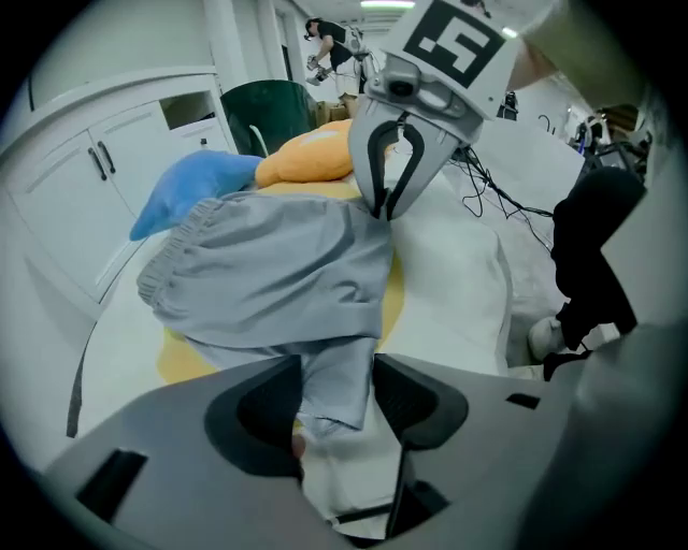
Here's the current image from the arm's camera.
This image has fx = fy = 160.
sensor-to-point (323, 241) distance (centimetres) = 14.3
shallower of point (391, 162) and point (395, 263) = point (395, 263)
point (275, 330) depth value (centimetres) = 11.9
